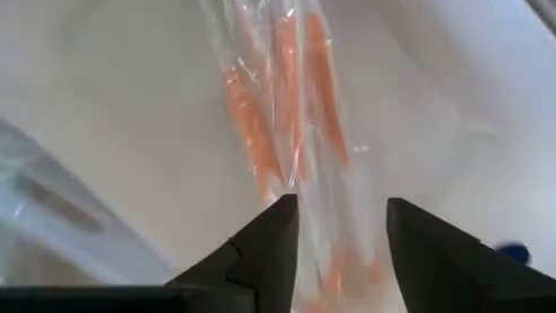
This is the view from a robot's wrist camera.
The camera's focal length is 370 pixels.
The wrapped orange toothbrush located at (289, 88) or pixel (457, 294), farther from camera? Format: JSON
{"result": "wrapped orange toothbrush located at (289, 88)"}
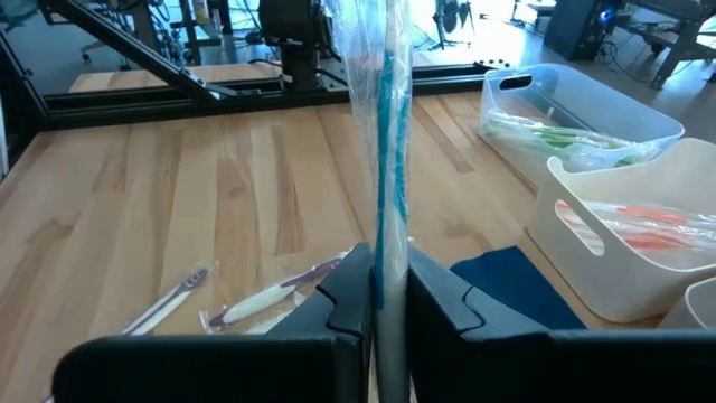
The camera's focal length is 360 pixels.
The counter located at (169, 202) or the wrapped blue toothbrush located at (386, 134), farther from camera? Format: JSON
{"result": "counter"}
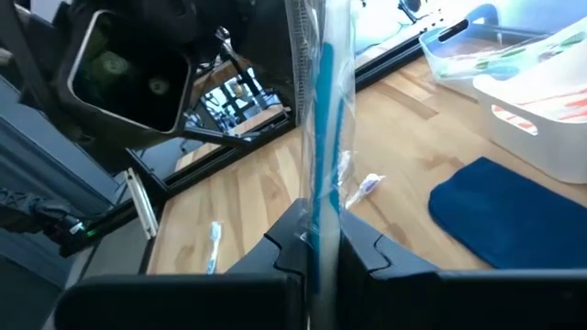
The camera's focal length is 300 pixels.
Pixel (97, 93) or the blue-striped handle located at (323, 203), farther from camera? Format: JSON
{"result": "pixel (97, 93)"}
